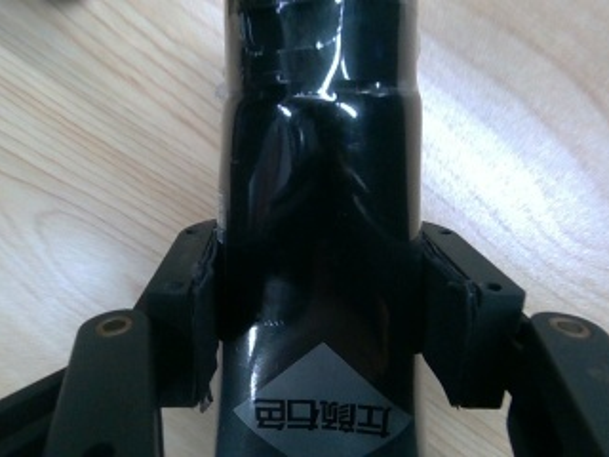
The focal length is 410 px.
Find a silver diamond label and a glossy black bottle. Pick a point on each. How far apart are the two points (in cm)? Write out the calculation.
Silver diamond label: pixel (316, 414), depth ~ 7.7 cm
Glossy black bottle: pixel (320, 218), depth ~ 7.6 cm
Offset in the image plane ~ 3.7 cm
Depth offset = 7.7 - 7.6 = 0.1 cm
Total distance = sqrt(offset in the image plane**2 + depth offset**2) = sqrt(3.7**2 + 0.1**2) = 3.7 cm
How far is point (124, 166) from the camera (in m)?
0.14
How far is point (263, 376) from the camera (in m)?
0.08
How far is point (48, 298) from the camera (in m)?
0.15
